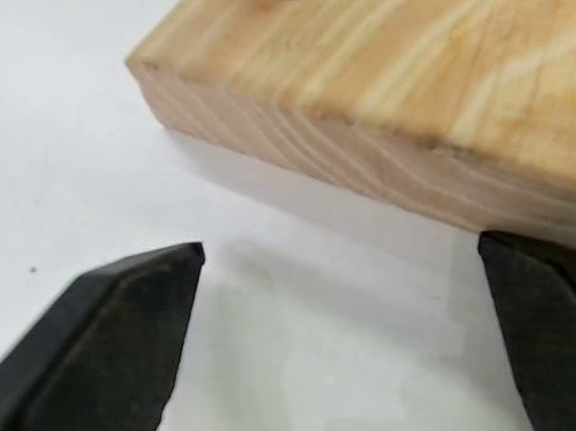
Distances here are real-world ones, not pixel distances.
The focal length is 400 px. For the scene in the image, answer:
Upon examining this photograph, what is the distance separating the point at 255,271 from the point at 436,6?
0.079 meters

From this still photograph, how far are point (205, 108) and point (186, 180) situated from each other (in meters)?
0.023

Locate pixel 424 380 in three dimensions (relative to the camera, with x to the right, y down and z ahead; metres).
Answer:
(0.030, 0.036, 0.085)

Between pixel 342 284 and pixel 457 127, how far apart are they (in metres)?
0.046

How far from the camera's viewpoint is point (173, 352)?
0.079 metres

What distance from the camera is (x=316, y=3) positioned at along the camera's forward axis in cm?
11.1

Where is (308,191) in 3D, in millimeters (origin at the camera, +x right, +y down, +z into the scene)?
(6, -7, 117)

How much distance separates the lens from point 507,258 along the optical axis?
0.072 m

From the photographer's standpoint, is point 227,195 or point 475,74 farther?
point 227,195

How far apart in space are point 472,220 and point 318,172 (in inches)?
1.69

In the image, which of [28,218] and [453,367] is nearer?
[453,367]

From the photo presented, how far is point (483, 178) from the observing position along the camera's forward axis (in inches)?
3.02

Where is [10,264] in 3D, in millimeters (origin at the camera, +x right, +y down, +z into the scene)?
(-80, 15, 123)

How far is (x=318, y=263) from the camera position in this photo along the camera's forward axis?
0.104m

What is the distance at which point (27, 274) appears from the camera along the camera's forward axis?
12.0cm

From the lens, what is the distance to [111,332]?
2.51 inches

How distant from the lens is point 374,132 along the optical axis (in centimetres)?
8.4

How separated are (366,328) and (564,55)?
0.070 meters

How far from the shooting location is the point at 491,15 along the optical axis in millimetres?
89

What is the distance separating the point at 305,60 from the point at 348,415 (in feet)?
0.274

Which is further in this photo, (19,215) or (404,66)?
(19,215)
